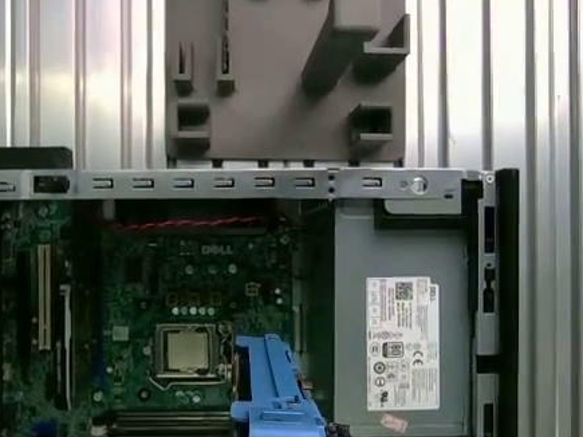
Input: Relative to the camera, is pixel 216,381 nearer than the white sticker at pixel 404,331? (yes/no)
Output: No
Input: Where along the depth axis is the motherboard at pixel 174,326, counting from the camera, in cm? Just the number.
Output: 42.8
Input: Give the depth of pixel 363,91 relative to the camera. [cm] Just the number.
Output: 47.2
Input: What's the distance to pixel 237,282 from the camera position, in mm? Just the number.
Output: 441
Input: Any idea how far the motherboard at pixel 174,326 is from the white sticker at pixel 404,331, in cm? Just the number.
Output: 20.0
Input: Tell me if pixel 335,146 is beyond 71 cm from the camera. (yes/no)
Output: No
